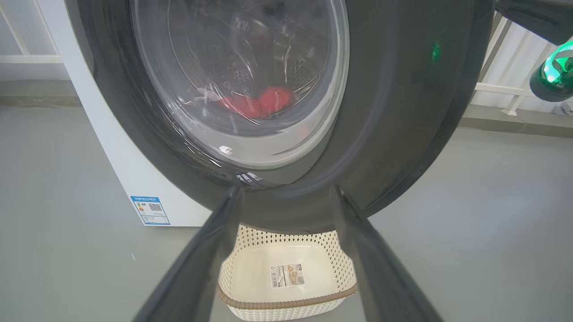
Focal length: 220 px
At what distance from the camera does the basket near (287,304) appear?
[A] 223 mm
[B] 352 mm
B
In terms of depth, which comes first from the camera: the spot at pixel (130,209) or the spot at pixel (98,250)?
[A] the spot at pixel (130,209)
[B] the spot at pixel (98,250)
B
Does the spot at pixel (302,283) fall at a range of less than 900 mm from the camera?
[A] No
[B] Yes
B
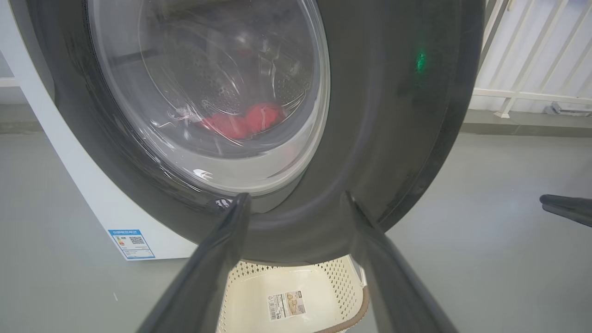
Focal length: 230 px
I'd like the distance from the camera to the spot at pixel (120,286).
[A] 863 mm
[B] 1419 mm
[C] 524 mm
C
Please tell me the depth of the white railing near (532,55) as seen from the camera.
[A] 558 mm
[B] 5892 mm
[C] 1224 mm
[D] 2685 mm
C
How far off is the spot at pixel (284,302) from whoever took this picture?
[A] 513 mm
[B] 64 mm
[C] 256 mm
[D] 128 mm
A
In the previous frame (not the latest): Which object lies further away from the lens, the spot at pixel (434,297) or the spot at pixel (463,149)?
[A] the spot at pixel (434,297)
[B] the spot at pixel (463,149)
B
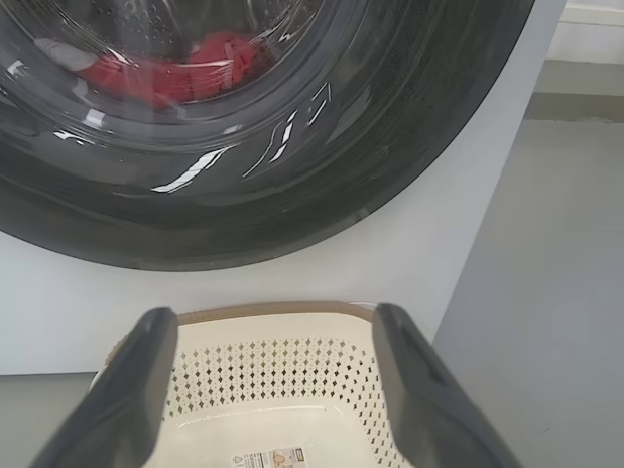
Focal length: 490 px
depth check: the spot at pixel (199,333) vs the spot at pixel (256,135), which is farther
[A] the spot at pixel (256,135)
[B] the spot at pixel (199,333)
B
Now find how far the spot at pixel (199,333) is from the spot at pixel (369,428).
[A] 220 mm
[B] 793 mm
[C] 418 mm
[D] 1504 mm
A
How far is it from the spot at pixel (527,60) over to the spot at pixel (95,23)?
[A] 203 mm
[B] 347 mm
B
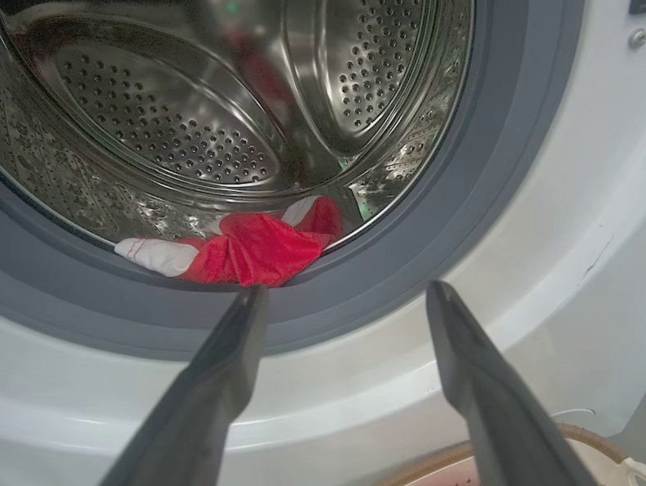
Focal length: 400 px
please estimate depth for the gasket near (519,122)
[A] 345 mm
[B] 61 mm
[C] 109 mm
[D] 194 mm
D
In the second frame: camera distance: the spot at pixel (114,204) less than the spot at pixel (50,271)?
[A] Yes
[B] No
A
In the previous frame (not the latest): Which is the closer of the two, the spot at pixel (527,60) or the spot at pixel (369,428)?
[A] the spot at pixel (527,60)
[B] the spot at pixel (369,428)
A
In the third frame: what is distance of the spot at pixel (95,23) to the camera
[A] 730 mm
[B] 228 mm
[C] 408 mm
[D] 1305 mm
C
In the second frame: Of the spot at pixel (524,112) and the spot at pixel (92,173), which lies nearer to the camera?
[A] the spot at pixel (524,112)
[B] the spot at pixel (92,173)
B
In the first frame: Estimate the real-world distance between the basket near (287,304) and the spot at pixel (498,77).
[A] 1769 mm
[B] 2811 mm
A
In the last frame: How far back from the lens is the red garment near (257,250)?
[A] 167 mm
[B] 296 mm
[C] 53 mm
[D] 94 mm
B
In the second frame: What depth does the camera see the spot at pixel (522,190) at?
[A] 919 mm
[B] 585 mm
A
